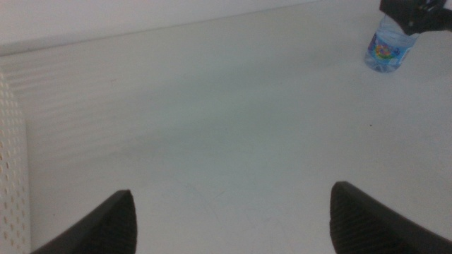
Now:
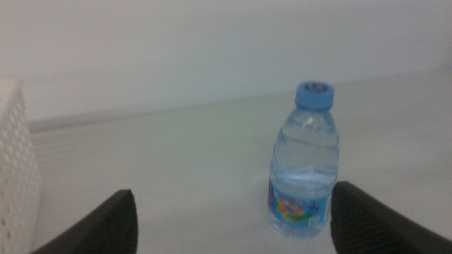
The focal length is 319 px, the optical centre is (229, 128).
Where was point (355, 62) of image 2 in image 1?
out of view
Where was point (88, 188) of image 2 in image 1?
[69, 123]
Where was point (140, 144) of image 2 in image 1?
[111, 76]
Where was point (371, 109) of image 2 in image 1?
[328, 39]
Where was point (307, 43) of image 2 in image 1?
out of view
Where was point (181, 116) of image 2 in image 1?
[149, 44]
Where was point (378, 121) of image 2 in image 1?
[332, 53]
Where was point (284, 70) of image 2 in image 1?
out of view
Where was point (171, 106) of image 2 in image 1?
[138, 31]
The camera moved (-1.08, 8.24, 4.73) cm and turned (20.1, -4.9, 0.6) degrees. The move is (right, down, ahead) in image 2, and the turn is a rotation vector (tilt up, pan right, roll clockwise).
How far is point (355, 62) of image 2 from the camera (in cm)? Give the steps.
Match in image 1: out of view, so can't triangulate
Estimated depth ≈ 69.2 cm
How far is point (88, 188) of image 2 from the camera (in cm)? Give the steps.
Match in image 1: (69, 123)
Lens distortion: small
Corrected for the turn = (69, 123) rotated by (-20.1, 4.9, -0.6) degrees = (94, 239)
Disparity in y = 239 − 188 = 51 px
Pixels from centre = 239 − 128 = 111 px
Depth = (focal length × move down − pixels from centre × move ahead) / disparity = (319 × 8.24 − 111 × 4.73) / 51 = (2628.56 − 525.03) / 51 = 2103.53 / 51 = 41.2 cm
